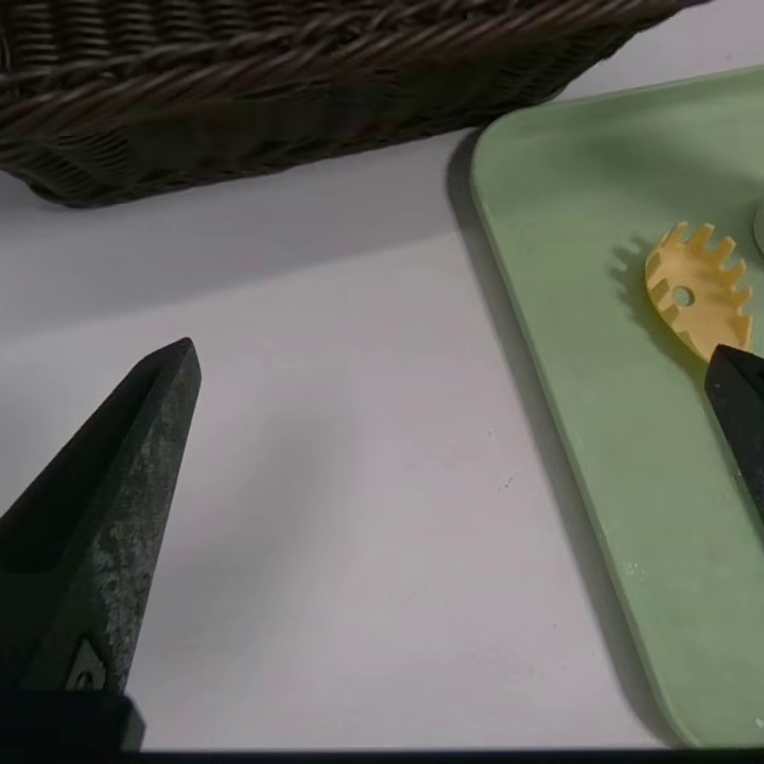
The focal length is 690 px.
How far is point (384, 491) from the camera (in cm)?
25.3
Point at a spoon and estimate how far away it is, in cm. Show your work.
Pixel: (697, 294)
Opposite edges: (649, 303), (744, 280)
Size in pixels = √((744 - 649)² + (303 - 280)²) = 98 px
Actual size ≈ 4.1 cm
Distance = focal length · actual size / size in pixels = 690 · 4.1 / 98 = 28.9 cm
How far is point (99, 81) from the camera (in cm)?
18.2
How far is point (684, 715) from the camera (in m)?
0.232
